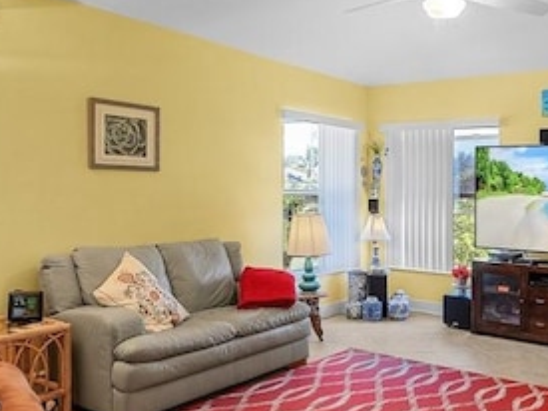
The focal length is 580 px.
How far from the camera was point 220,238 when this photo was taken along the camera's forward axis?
5013 millimetres

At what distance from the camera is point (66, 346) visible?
136 inches

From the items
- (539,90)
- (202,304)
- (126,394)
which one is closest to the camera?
(126,394)

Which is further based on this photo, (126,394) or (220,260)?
(220,260)

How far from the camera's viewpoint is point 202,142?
4865 millimetres

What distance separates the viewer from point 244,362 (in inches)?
152

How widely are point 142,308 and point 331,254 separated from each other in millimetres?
2713

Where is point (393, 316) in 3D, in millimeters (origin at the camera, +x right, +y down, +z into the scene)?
(1241, 1122, 5853)

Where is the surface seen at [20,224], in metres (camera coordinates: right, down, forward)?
(-1.53, 0.11, 3.85)

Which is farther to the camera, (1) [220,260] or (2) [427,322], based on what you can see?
(2) [427,322]

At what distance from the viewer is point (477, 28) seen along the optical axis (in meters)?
4.70

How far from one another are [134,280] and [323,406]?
1.42m

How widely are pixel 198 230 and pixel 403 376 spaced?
1.99 m

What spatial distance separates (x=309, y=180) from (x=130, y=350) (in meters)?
3.05

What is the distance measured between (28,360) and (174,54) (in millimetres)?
2411

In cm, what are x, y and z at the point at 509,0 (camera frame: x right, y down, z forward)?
(128, -111, 298)

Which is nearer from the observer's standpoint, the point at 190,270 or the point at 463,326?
the point at 190,270

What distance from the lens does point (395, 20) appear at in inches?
187

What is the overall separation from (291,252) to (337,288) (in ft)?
4.00

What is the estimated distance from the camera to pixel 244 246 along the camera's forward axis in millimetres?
5194

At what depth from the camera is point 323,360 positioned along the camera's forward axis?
4.54 metres

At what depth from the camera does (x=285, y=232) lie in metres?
5.67

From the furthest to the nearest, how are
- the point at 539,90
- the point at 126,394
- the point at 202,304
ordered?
the point at 539,90 → the point at 202,304 → the point at 126,394
